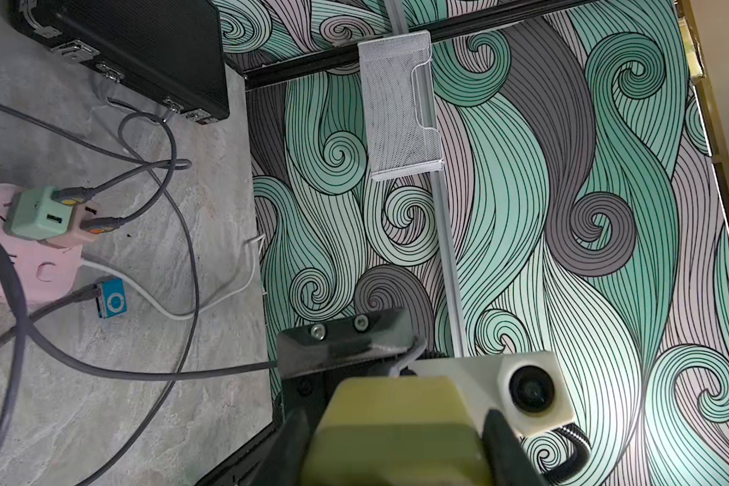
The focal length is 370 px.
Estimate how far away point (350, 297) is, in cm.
83.3
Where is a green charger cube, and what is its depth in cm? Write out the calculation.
Location: (37, 219)
Endpoints: (34, 239), (46, 186)
Size in the image = sqrt((46 - 34)^2 + (239 - 186)^2) = 54 px
Actual size: about 4.7 cm
Distance = focal length * actual size / size in the image = 370 * 4.7 / 54 = 32.2 cm
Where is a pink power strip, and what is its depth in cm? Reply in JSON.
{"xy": [45, 265], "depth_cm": 36.6}
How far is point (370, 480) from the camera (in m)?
0.079
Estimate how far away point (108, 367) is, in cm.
44.5
